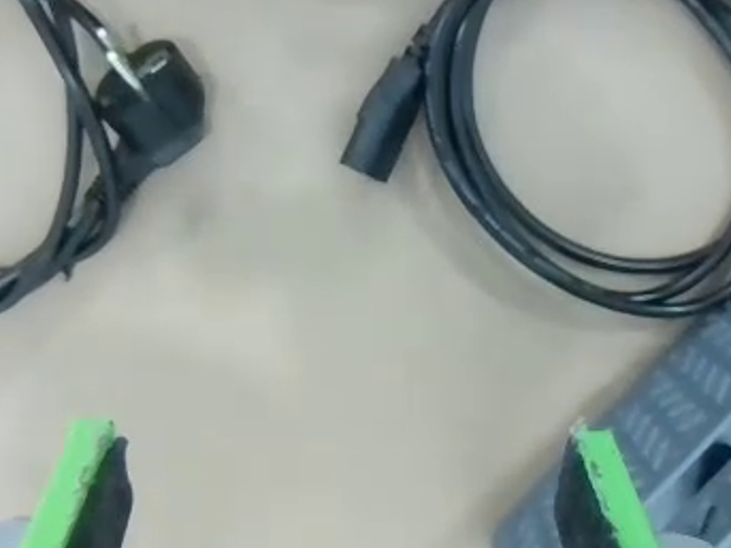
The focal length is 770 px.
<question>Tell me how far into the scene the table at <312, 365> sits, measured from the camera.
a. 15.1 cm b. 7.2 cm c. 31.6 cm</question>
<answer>c.</answer>
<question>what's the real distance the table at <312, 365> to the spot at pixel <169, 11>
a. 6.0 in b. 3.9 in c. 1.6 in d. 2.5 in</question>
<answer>a.</answer>
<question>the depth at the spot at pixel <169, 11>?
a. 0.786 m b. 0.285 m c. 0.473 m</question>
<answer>b.</answer>
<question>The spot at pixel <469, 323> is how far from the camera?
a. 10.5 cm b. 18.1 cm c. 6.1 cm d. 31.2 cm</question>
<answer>d.</answer>
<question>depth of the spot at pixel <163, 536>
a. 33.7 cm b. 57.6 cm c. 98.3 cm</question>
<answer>a.</answer>
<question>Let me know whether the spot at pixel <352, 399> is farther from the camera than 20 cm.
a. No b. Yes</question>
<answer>b.</answer>
